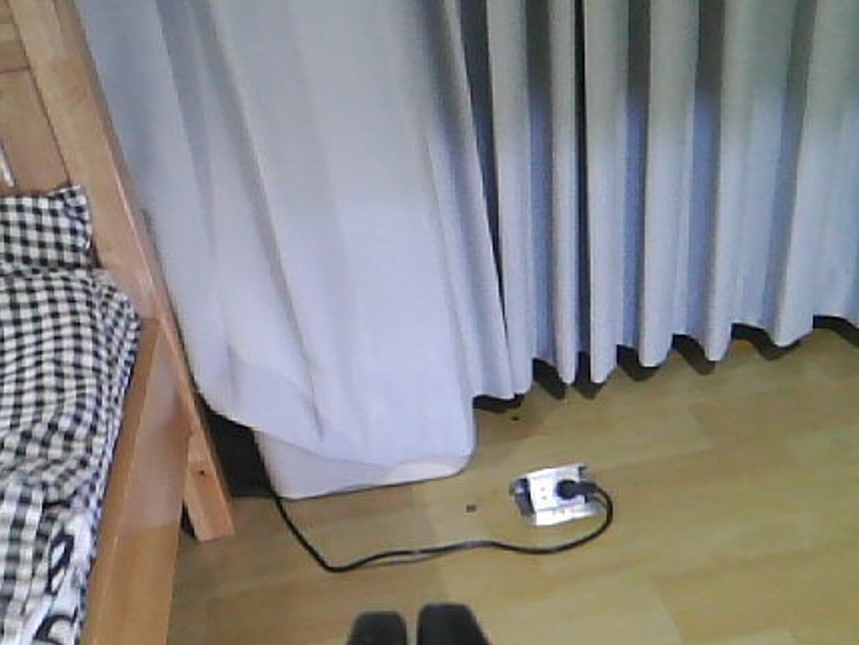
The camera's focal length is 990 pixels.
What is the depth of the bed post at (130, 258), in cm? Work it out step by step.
Real span: about 6.6 cm
Edges: (105, 267), (152, 252)
Span in pixels = sqrt((152 - 105)^2 + (267 - 252)^2) = 49 px
Distance from the camera = focal length * real span / span in pixels = 990 * 6.6 / 49 = 133.3 cm
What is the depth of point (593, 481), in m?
1.567
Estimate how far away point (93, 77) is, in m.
1.228
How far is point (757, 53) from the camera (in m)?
1.508
